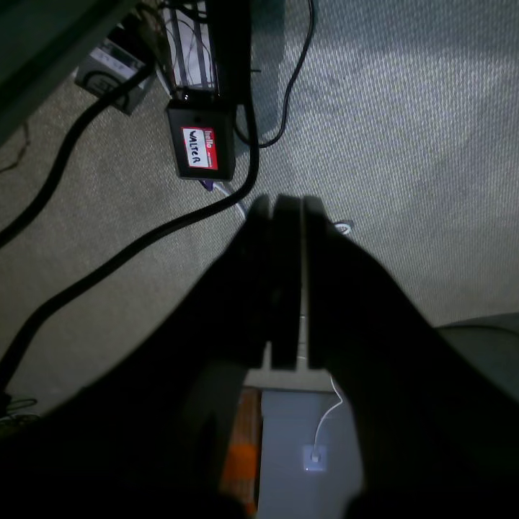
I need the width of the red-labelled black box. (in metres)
0.10
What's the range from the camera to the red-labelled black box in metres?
0.63
